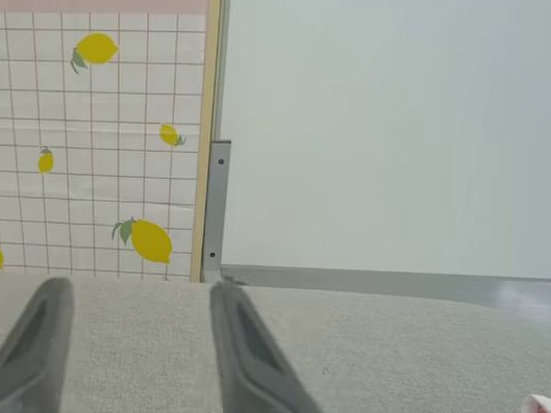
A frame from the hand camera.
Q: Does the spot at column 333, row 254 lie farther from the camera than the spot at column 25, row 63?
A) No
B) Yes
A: B) Yes
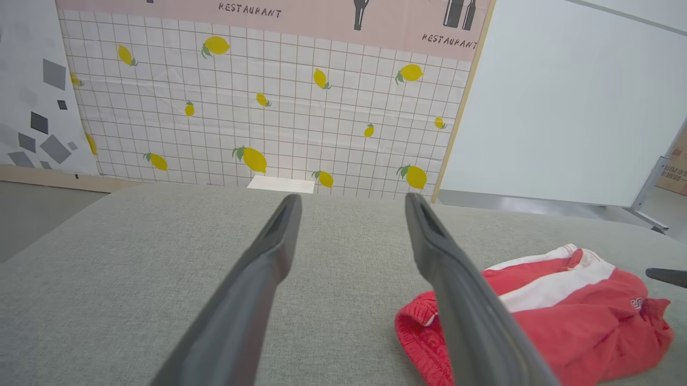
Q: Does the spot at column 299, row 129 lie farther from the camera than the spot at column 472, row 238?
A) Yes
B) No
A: A) Yes
